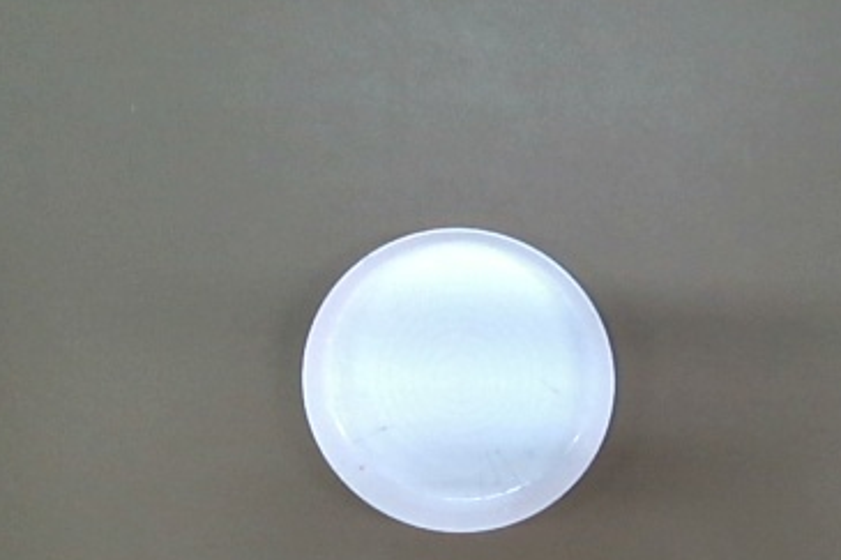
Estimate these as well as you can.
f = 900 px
i wonder if the round white plate is wider than 8 centimeters
Reply YES or NO. YES
